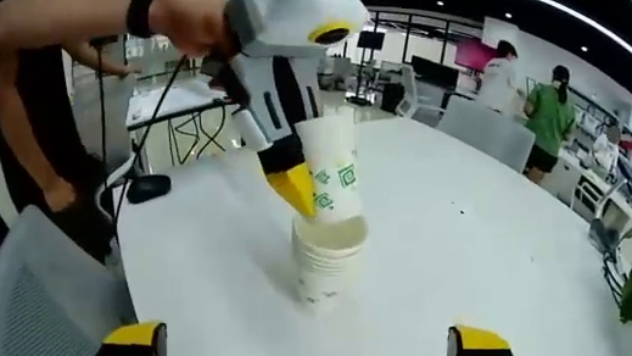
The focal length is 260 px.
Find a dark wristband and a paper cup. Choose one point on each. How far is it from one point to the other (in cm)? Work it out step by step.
Dark wristband: pixel (138, 22), depth: about 14.7 cm
Paper cup: pixel (326, 138), depth: about 18.3 cm
Difference across the image: about 20.0 cm
Depth difference = 18.3 - 14.7 = 3.6 cm
Total distance = sqrt(difference across the image^2 + depth difference^2) = sqrt(20.0^2 + 3.6^2) = 20.3 cm
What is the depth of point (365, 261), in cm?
36.1
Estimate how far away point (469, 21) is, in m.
3.084
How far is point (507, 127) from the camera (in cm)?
79.3
